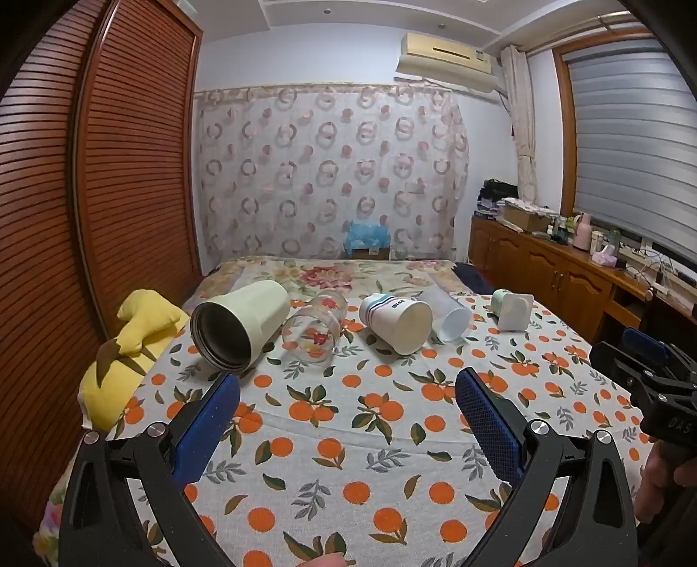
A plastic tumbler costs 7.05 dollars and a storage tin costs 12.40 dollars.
What's the camera's distance to the small square white-green cup at pixel (512, 308)? Answer in a sentence. -> From the lens, the small square white-green cup at pixel (512, 308) is about 375 mm away.
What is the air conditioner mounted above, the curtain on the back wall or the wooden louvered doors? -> The curtain on the back wall
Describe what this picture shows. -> A gripper's view of a bedroom where several cups and containers lie on a bed covered with a patterned cloth, with louvered wooden doors on the left and a wooden counter by a window on the right.
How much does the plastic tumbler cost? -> The plastic tumbler costs 7.05 dollars.
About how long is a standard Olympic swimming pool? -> 50 metres
Tell me the distance between the camera and the point at (196, 363). Answer in a sentence. -> The point at (196, 363) is at a depth of 303 mm.
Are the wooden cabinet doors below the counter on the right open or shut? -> Shut
